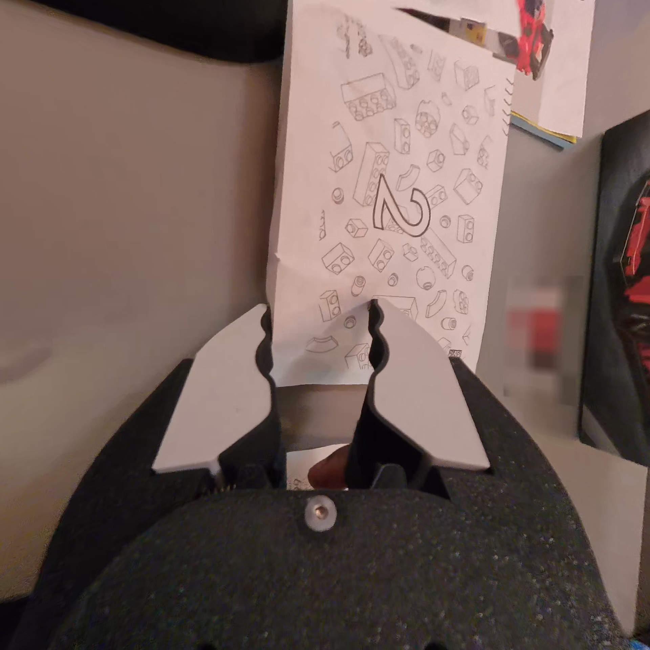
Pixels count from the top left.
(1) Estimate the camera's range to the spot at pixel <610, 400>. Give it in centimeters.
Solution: The range from the camera to the spot at pixel <610, 400> is 21.4 centimeters.
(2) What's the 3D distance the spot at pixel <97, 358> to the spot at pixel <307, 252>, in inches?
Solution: A straight line from the spot at pixel <97, 358> to the spot at pixel <307, 252> would be 4.3 inches long.
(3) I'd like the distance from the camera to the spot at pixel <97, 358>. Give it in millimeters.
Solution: From the lens, the spot at pixel <97, 358> is about 125 millimeters away.
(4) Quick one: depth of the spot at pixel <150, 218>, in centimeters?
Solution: From the viewpoint of this photo, the spot at pixel <150, 218> is 12.9 centimeters away.
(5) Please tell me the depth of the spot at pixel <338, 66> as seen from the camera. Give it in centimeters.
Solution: The spot at pixel <338, 66> sits 12.7 centimeters from the camera.
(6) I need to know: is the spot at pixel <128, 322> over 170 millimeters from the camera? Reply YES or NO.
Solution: NO.
